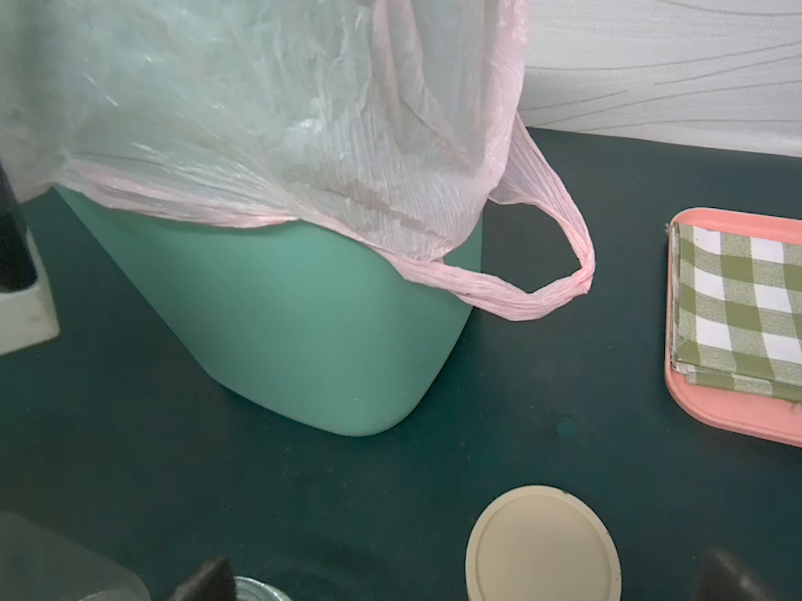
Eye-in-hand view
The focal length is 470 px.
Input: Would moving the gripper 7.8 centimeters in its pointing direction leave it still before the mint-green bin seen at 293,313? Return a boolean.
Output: true
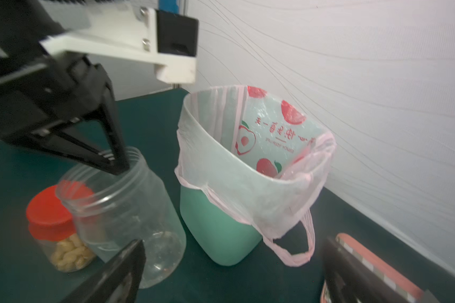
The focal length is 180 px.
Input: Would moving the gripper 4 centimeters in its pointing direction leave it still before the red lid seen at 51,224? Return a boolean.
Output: true
